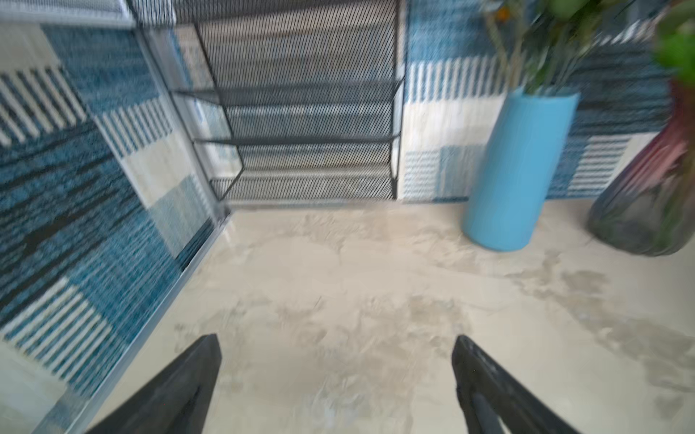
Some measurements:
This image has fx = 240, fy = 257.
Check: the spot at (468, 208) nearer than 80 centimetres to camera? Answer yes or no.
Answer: yes
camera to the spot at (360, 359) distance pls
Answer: Somewhere near 28.5 centimetres.
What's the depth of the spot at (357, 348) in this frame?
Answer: About 29.5 centimetres from the camera.
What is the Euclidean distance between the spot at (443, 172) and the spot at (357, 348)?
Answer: 38.5 centimetres
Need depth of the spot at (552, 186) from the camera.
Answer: Around 51.4 centimetres.
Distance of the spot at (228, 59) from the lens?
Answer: Approximately 43.5 centimetres.
